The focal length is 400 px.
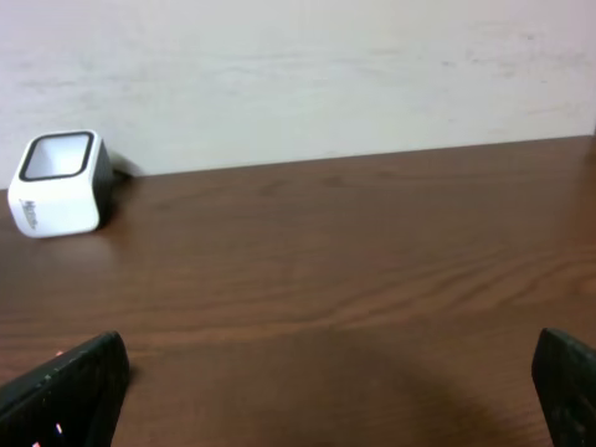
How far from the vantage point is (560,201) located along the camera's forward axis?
0.45 m

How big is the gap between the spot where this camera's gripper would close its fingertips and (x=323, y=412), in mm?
187

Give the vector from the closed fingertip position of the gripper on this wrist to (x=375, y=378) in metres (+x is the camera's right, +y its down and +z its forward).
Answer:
(0.048, 0.073, 0.182)

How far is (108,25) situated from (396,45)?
35.8cm

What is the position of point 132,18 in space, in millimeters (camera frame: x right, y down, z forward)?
(-198, -247, 494)

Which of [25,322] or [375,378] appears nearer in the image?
[375,378]

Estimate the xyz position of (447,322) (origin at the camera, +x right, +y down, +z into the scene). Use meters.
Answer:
(0.119, 0.078, 0.312)

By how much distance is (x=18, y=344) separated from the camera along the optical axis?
1.110ft

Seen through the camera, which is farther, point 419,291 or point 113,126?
point 113,126

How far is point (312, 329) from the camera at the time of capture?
0.32 m

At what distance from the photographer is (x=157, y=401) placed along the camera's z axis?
28.0 centimetres

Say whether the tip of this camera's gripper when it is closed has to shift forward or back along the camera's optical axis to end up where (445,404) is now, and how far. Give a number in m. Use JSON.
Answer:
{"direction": "forward", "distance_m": 0.159}

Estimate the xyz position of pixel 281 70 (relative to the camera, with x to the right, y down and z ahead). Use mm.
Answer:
(-21, -201, 530)

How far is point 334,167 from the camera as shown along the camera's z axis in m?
0.57

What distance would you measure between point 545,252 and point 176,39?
48.5 centimetres

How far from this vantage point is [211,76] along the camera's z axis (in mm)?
531

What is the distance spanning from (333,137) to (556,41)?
1.090 feet

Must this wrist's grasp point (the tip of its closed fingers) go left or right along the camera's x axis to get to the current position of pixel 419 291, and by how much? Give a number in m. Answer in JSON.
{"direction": "right", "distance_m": 0.099}

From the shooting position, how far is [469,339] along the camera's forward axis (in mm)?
295

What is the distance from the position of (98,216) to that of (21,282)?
99 millimetres

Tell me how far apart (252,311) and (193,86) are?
13.11 inches

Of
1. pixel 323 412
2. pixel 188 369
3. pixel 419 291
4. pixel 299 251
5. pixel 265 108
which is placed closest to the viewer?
pixel 323 412

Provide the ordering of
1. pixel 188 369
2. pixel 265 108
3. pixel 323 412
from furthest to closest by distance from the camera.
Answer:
pixel 265 108 → pixel 188 369 → pixel 323 412

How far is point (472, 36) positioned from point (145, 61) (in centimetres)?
42.5

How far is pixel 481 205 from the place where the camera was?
455mm

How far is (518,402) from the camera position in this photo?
248mm

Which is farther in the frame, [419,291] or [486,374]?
[419,291]
